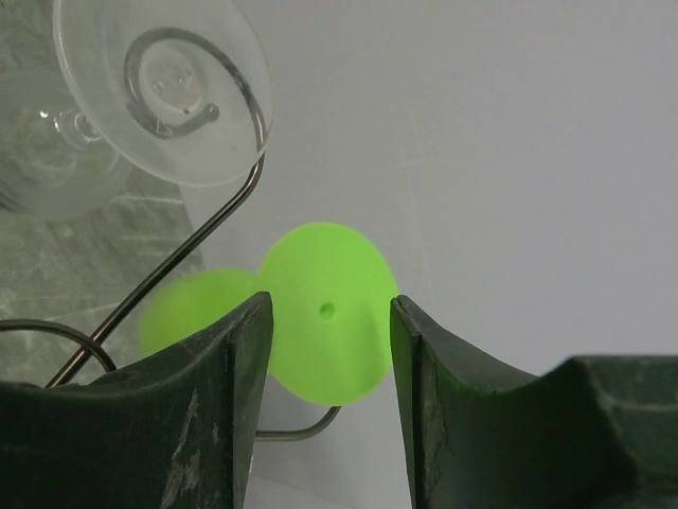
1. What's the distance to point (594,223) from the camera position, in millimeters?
Around 271 millimeters.
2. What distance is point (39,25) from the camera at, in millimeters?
Around 390 millimeters.
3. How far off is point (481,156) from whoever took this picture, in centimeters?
Around 29.9 centimeters.
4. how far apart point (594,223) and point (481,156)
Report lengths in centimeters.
Around 8.7 centimeters.
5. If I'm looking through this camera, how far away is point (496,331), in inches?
Around 13.1 inches.
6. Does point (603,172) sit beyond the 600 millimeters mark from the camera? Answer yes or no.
No.
